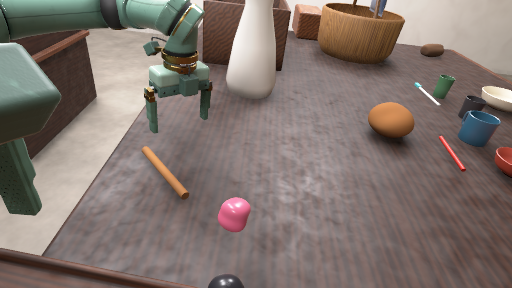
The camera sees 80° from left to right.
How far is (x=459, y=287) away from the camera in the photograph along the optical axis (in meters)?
0.55

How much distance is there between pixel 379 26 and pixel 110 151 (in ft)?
5.87

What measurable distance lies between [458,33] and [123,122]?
4.69 metres

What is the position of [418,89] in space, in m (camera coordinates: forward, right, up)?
(1.390, 0.744, 0.249)

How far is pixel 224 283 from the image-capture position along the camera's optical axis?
0.35 m

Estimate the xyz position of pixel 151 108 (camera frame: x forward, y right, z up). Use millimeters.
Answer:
(589, -203, 69)

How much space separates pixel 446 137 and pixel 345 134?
1.199ft

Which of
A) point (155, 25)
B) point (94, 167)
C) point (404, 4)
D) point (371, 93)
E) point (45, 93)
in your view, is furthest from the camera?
point (404, 4)

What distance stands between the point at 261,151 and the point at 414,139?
0.53m

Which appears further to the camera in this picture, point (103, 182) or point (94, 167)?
point (94, 167)

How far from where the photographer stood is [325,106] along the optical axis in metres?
1.12

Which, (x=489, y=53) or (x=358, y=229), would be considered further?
(x=489, y=53)

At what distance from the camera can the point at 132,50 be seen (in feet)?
12.23

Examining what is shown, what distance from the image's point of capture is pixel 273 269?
1.762 ft

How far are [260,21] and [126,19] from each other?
455 mm

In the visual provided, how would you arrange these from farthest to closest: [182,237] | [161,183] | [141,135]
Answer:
[141,135] → [161,183] → [182,237]

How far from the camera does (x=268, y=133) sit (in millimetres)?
919

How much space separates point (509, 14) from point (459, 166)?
487.9cm

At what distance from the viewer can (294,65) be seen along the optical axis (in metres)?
1.47

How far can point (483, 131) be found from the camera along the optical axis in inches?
37.86

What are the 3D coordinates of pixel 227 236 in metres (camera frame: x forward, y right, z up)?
(0.585, -0.055, -0.178)

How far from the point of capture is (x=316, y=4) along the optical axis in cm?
419.9

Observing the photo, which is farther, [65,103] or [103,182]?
[65,103]
